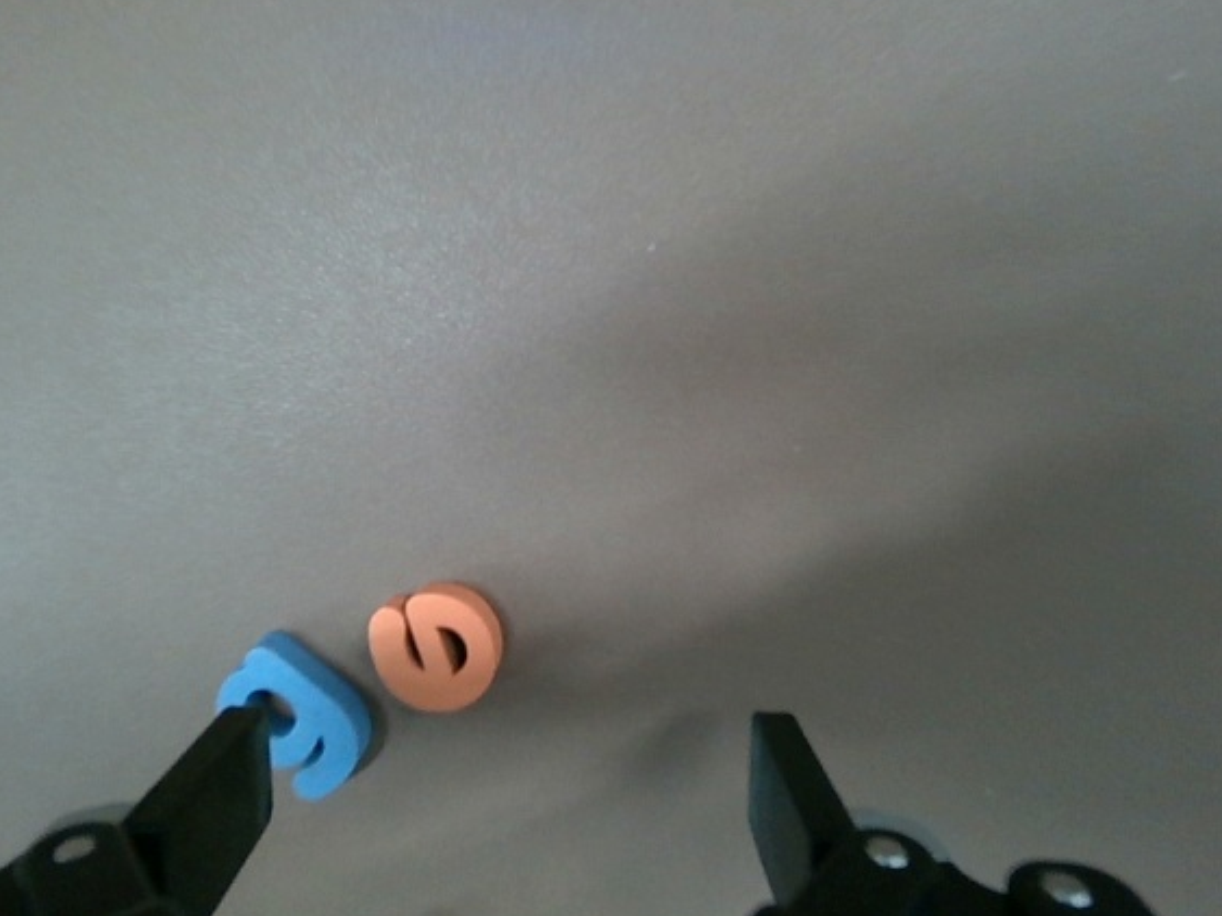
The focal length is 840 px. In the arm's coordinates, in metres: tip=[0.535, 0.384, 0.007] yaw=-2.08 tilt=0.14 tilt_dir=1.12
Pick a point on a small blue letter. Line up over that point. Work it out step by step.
Small blue letter: pixel (304, 717)
Going straight down, the gripper lands at: (531, 701)
Gap right in the picture ≈ -0.046 m
Gap up in the picture ≈ -0.002 m
Picture right, in the arm's axes = (cos(yaw), sin(yaw)) = (cos(-2.08), sin(-2.08)) = (-0.487, -0.873)
Picture up, in the arm's axes = (-sin(yaw), cos(yaw)) = (0.873, -0.487)
Move = gap right × picture right + gap up × picture up = -0.046 × (-0.487, -0.873) + (-0.002) × (0.873, -0.487) = (0.021, 0.041) m
Target = tip + move = (0.535, 0.384) + (0.021, 0.041) = (0.556, 0.425) m
Distance to move = √(0.021² + 0.041²) = 0.046 m
Already lined up (within 0.02 m)? 0.046 ≥ 0.02, so no
